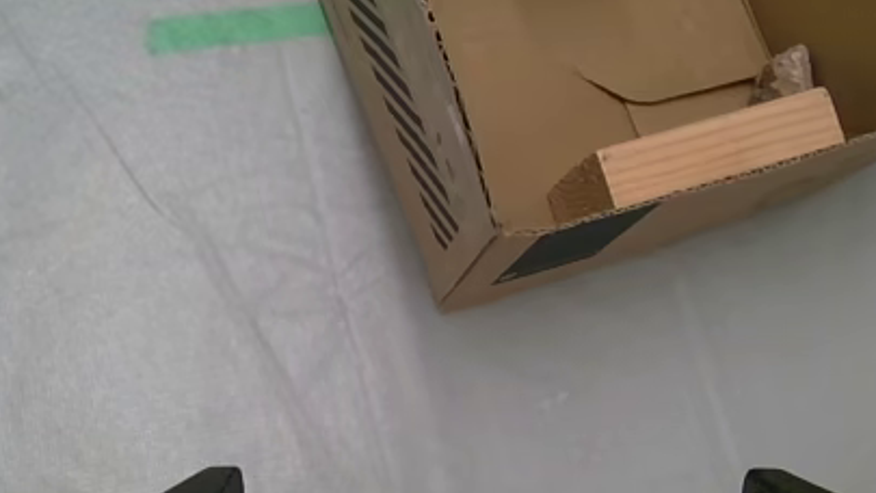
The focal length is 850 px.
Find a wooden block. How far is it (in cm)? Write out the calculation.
Location: (641, 171)
Opposite edges: (550, 196), (835, 116)
Span in the image = √((835 - 550)² + (196 - 116)²) = 296 px
Actual span ≈ 12.4 cm
Depth = focal length × actual span / span in the image = 850 × 12.4 / 296 = 35.6 cm
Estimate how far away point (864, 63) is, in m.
0.38
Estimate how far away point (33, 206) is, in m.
0.35
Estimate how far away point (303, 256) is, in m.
0.36
